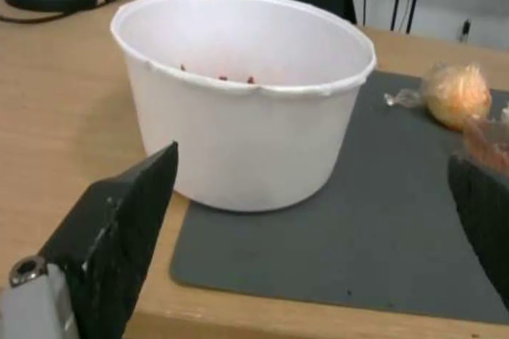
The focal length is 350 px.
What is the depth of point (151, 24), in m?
0.358
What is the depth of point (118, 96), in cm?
42.1
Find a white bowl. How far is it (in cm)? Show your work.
Location: (259, 144)
Opposite edges: (132, 90), (350, 113)
Apparent span = √((350 - 132)² + (113 - 90)²) = 219 px
Real span ≈ 17.5 cm
Distance from the camera = focal length · real span / apparent span = 350 · 17.5 / 219 = 28.0 cm
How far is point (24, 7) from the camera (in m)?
0.596
